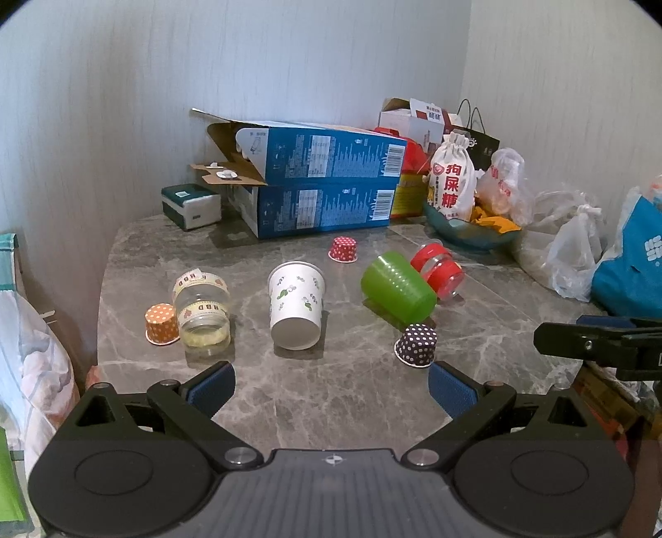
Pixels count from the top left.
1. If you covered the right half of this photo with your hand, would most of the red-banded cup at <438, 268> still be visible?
no
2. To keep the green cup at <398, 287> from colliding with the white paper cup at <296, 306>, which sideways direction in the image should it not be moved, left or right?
left
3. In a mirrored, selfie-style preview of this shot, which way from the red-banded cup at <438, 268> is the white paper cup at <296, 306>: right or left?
right
